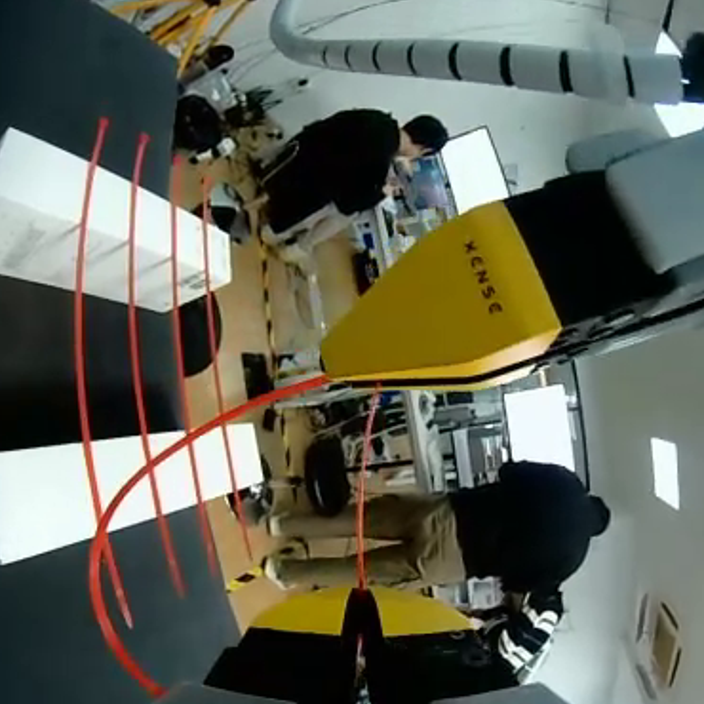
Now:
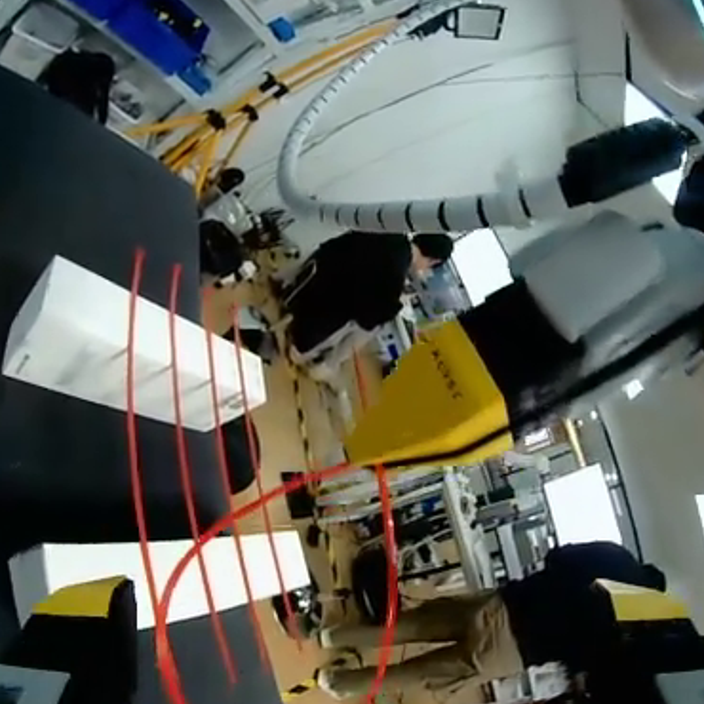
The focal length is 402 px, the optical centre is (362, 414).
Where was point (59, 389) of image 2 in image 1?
[5, 272]
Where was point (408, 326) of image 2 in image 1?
[387, 217]
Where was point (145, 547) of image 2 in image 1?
[88, 446]
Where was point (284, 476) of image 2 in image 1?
[244, 358]
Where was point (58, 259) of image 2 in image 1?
[11, 132]
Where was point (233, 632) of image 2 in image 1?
[180, 536]
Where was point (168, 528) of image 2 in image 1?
[114, 425]
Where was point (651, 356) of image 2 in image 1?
[702, 309]
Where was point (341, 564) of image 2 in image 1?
[295, 450]
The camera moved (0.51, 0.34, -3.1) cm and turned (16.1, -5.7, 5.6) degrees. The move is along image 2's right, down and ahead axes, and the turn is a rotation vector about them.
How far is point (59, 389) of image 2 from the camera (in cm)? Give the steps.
Match in image 1: (5, 272)
Lens distortion: too large to triangulate
Depth ≈ 30.8 cm
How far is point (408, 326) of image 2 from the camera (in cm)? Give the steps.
Match in image 1: (387, 217)
Lens distortion: too large to triangulate
Depth ≈ 208.1 cm
